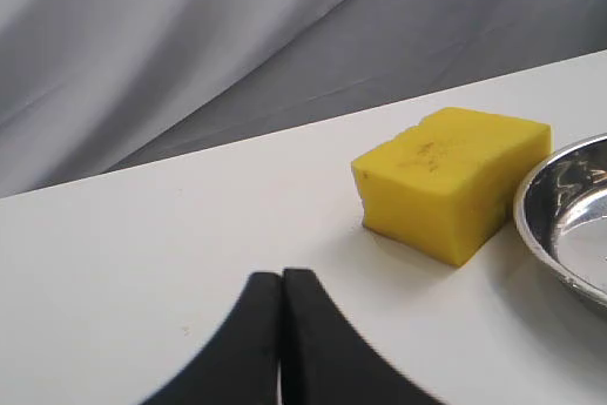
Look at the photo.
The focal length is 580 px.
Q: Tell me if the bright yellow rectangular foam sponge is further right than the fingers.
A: yes
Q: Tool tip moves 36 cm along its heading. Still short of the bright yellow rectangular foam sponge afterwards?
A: no
